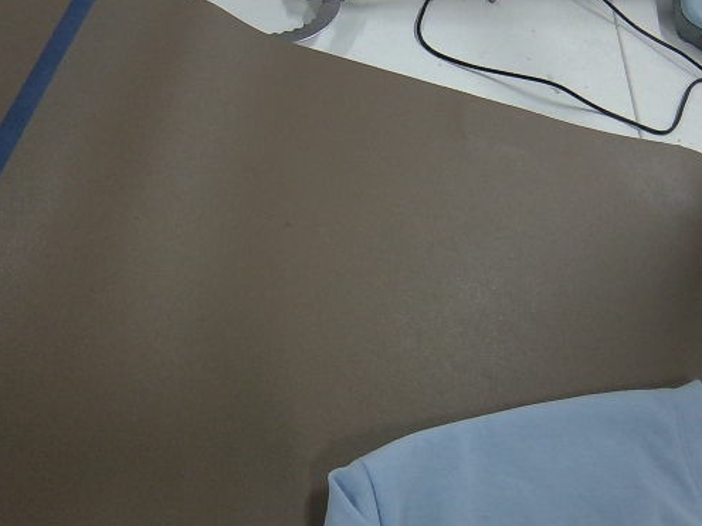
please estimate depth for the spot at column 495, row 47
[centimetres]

Roughly 57.6 centimetres

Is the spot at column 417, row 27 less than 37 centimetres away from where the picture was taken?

No

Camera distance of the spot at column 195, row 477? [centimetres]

Roughly 21.9 centimetres

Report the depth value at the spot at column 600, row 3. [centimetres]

Roughly 66.1 centimetres

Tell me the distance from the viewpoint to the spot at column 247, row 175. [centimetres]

Roughly 29.2 centimetres

